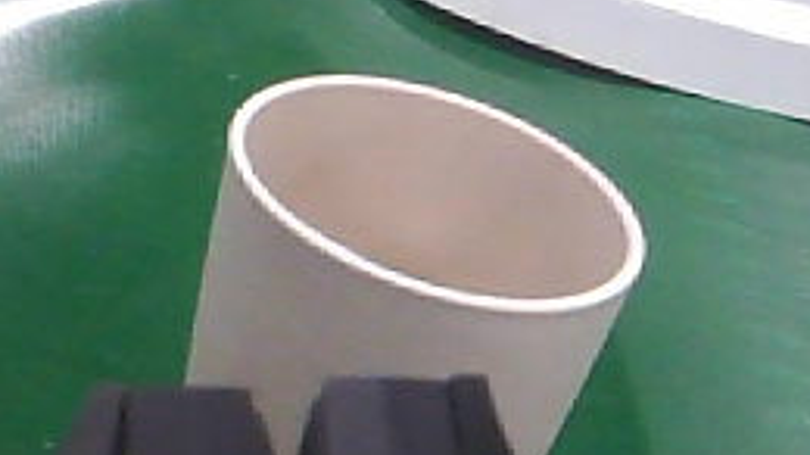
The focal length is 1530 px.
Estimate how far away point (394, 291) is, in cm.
24.9
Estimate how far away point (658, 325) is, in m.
0.450
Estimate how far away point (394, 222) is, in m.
0.322
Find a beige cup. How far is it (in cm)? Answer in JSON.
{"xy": [400, 235], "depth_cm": 32.3}
